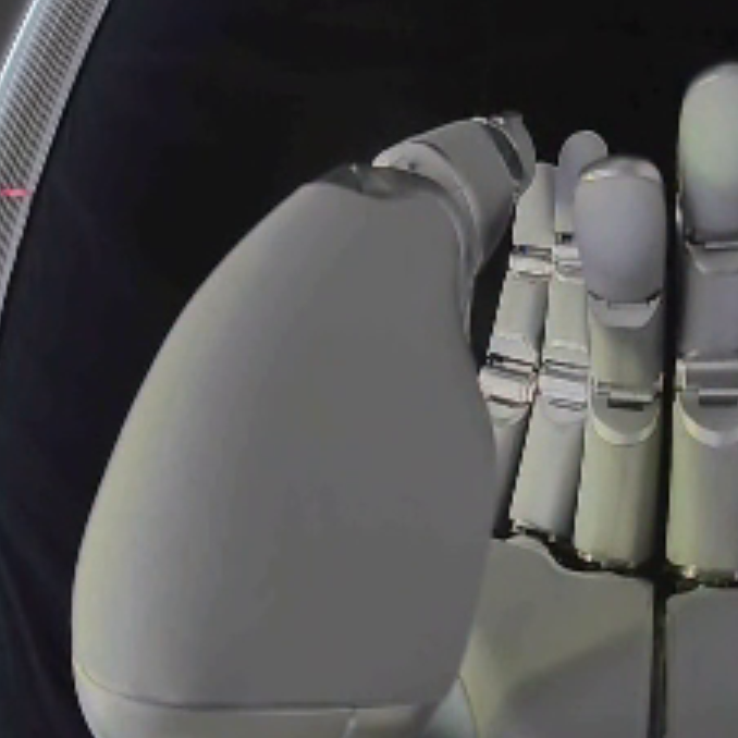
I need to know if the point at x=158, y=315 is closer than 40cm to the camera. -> no
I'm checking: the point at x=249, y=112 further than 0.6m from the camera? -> yes
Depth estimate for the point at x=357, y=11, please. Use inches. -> It's roughly 29.2in from the lens.
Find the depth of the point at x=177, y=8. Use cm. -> Roughly 98.7cm from the viewpoint.
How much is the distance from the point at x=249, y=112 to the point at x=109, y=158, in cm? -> I'd say 47.5cm.
